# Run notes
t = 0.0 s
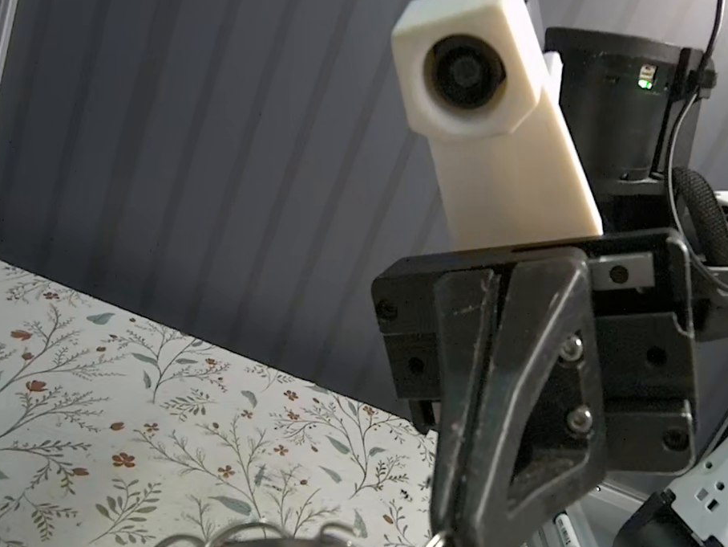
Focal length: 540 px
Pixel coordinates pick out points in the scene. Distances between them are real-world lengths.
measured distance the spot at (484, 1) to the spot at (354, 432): 53 cm
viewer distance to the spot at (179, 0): 62 cm
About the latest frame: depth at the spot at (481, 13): 13 cm
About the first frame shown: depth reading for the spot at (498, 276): 16 cm
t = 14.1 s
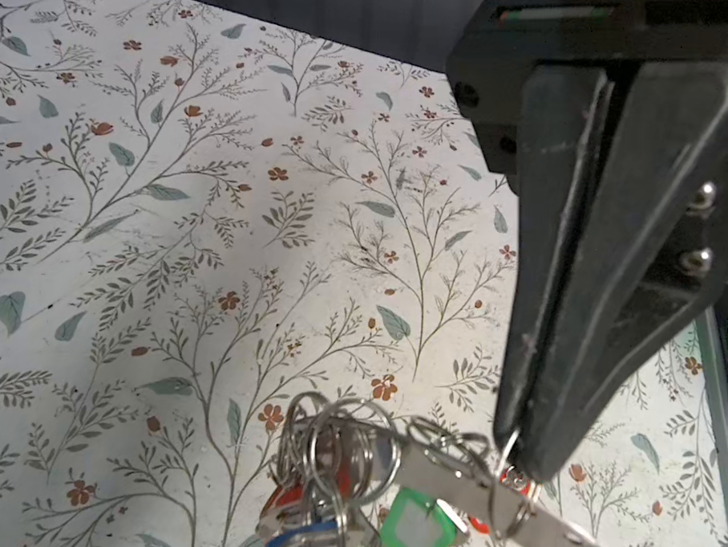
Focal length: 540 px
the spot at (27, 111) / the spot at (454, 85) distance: 47 cm
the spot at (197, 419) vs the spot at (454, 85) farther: the spot at (197, 419)
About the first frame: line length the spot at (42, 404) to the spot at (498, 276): 45 cm
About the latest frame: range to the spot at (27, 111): 50 cm
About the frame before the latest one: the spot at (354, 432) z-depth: 61 cm
